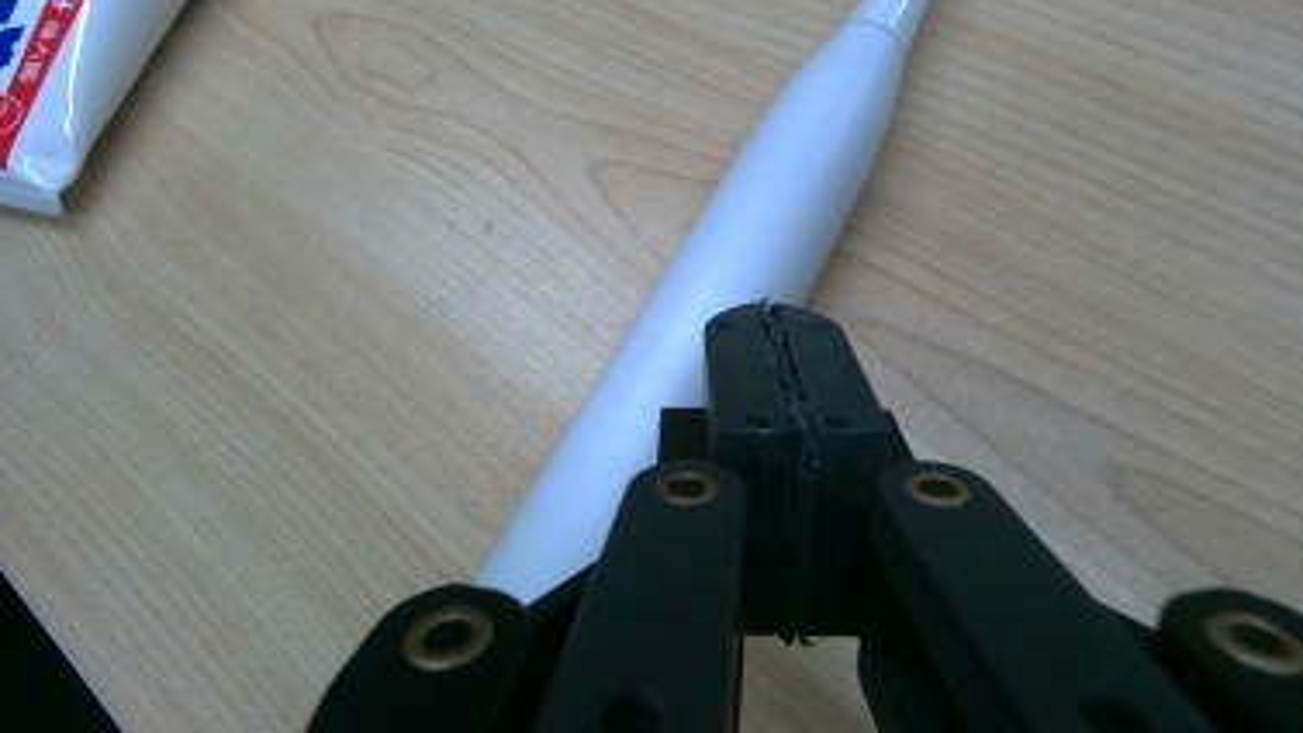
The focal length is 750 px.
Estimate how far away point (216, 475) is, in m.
0.146
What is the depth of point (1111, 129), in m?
0.155
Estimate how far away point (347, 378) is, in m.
0.151
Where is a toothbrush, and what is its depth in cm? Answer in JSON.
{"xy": [751, 254], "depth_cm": 13.7}
